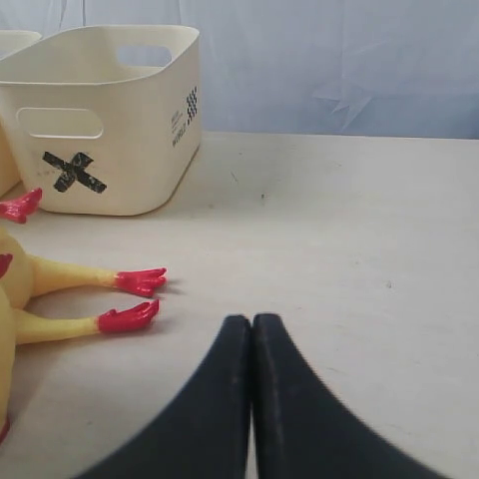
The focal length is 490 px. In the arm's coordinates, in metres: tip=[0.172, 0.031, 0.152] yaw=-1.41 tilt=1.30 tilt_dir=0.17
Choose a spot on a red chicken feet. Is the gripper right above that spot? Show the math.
Red chicken feet: pixel (15, 210)
Going straight down, the gripper lands: below the image
Gap right in the image ~ -0.156 m
Gap up in the image ~ 0.192 m
Image right, in the arm's axes = (cos(yaw), sin(yaw)) = (cos(-1.41), sin(-1.41)) = (0.160, -0.987)
Image up, in the arm's axes = (-sin(yaw), cos(yaw)) = (0.987, 0.160)
Move = gap right * image right + gap up * image up = -0.156 * (0.160, -0.987) + 0.192 * (0.987, 0.160) = (0.165, 0.185) m
Target = tip + move = (0.172, 0.031) + (0.165, 0.185) = (0.337, 0.216) m
Distance to move = sqrt(0.165**2 + 0.185**2) = 0.248 m
Lined up (within 0.02 m)? 0.248 >= 0.02, so no
